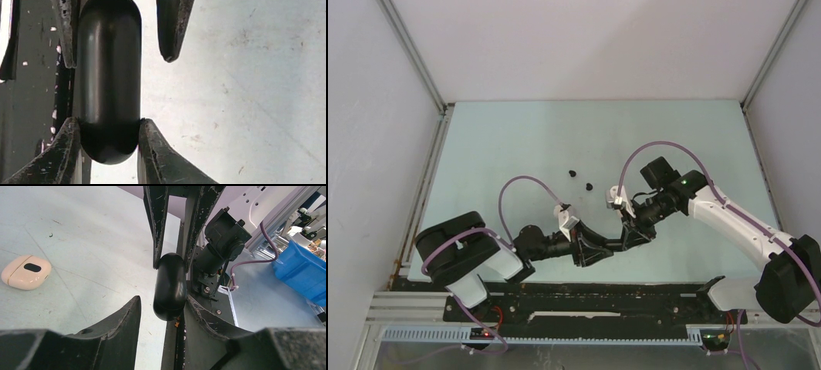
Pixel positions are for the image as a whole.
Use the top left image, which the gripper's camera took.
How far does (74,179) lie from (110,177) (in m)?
0.209

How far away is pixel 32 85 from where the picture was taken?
0.297 metres

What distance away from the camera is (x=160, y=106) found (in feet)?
0.926

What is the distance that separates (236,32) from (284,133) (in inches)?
3.05

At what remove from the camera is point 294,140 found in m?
0.267

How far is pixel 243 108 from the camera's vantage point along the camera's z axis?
272 millimetres

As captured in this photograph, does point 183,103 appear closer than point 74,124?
No

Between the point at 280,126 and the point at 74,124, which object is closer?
the point at 74,124

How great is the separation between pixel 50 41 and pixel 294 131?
0.642ft

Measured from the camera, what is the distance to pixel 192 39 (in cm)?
27.5

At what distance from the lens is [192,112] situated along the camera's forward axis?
0.913 feet

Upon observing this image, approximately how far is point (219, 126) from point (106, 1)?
165 mm

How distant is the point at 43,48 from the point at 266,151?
0.618 feet

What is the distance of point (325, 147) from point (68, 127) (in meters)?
0.197

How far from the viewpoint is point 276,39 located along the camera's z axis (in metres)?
0.266

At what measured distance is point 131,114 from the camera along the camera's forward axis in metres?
0.135

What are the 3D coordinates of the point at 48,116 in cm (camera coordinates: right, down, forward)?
(-9.5, 2.0, 29.6)

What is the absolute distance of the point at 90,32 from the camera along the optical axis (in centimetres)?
13.1

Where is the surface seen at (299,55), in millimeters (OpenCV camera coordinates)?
(92, -26, 264)

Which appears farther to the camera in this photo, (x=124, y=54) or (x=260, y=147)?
(x=260, y=147)

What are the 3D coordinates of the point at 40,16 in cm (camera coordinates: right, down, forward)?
(-10.2, -6.3, 29.4)
